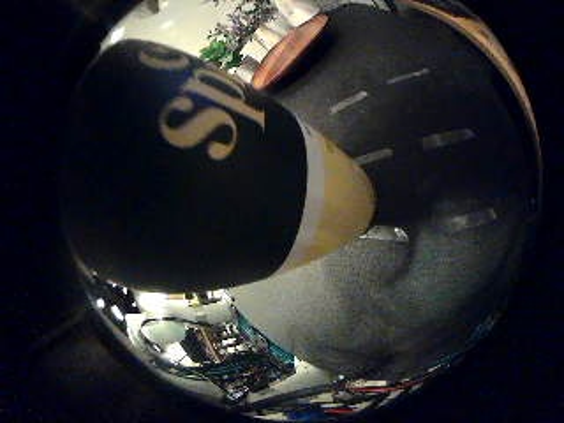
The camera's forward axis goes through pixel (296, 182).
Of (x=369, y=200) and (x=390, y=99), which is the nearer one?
(x=369, y=200)

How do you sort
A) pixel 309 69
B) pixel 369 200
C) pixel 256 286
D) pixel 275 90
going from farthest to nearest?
pixel 275 90
pixel 309 69
pixel 256 286
pixel 369 200

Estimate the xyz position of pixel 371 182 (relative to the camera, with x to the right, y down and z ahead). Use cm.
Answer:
(5.8, 0.2, 10.2)

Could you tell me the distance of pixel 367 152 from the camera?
0.112 meters

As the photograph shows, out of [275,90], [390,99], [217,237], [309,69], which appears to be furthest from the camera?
[275,90]

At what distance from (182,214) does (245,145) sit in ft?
0.051

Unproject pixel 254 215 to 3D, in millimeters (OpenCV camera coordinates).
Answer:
(-8, 6, 23)

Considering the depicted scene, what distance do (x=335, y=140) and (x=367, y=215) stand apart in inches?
3.47

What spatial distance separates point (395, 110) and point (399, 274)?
142 millimetres

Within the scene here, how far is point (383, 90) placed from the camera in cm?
10.8

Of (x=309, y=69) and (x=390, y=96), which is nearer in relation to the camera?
(x=390, y=96)

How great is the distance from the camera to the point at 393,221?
86mm

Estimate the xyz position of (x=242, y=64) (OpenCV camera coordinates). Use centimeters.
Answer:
(-19.8, -38.9, 32.6)

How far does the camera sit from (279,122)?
1.19 inches

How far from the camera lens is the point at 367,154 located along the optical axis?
112 millimetres

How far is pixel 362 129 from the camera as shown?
11.9cm

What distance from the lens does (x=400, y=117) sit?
9.4cm

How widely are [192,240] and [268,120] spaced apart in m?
0.027

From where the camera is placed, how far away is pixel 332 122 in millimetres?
146

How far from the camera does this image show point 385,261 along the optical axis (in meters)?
0.084

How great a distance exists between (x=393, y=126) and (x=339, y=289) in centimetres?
16.1

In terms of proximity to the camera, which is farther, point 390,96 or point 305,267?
point 305,267
